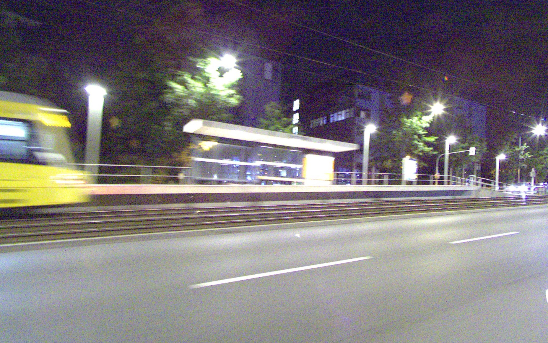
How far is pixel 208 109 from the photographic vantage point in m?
25.0

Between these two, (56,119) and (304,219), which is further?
(56,119)

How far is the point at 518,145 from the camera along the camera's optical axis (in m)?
55.0

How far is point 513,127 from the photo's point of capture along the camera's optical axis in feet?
183

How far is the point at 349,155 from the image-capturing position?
54917 millimetres

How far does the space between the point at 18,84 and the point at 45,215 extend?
1667cm

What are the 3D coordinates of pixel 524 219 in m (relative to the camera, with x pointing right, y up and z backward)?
(8.76, -1.60, -10.01)

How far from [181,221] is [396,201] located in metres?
13.3

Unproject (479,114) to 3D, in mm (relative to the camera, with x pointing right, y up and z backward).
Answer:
(52824, 14037, -73997)

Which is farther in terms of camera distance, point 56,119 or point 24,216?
point 24,216

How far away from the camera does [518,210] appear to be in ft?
40.4

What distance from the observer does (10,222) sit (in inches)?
341

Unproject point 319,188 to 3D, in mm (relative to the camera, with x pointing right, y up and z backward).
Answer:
(2737, -949, -17351)

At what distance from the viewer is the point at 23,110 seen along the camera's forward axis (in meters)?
8.76

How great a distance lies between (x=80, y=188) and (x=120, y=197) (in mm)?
3247

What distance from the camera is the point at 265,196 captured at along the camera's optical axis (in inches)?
646

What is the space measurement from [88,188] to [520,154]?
69.2 meters

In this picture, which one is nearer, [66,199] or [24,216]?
[66,199]

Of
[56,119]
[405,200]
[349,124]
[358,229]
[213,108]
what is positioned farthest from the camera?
[349,124]

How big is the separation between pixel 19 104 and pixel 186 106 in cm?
1613

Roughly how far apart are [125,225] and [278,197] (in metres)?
10.3

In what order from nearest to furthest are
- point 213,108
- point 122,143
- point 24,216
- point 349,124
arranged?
point 24,216 < point 213,108 < point 122,143 < point 349,124

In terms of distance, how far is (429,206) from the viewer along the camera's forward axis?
13.3 m
